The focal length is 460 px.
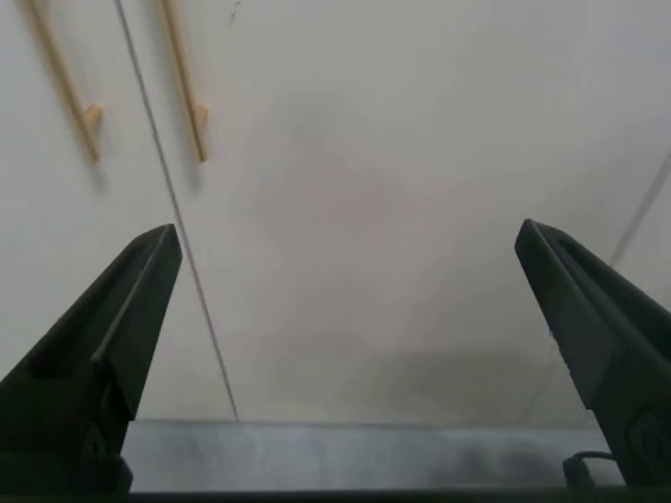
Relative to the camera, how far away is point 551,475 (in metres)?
0.719

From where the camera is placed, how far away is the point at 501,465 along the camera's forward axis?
2.397 feet

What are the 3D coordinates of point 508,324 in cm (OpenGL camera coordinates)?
(18.6, -8.0, -49.6)

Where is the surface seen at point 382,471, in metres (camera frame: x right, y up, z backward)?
(0.075, -0.357, -0.729)

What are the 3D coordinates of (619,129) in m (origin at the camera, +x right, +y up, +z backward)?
(0.208, 0.089, -0.337)

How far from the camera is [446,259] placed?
1.405 feet

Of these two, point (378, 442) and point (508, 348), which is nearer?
point (508, 348)

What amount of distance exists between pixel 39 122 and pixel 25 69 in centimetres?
4.0

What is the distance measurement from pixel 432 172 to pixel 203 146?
0.178 meters

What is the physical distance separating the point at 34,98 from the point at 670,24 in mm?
426

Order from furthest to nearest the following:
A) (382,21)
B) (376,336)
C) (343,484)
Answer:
1. (343,484)
2. (376,336)
3. (382,21)

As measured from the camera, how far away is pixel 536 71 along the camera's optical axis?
30.8 cm

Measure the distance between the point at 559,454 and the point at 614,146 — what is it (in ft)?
1.933

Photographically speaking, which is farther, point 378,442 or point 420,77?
point 378,442

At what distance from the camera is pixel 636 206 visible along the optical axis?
386 millimetres

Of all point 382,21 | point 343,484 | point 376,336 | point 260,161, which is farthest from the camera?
point 343,484

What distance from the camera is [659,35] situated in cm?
29.3

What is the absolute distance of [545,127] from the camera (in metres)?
0.336

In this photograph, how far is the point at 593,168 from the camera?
36.0 centimetres

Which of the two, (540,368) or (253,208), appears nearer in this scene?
(253,208)

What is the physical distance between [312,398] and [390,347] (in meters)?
0.155

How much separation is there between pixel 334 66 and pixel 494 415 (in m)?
0.535

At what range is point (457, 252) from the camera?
42.1 centimetres
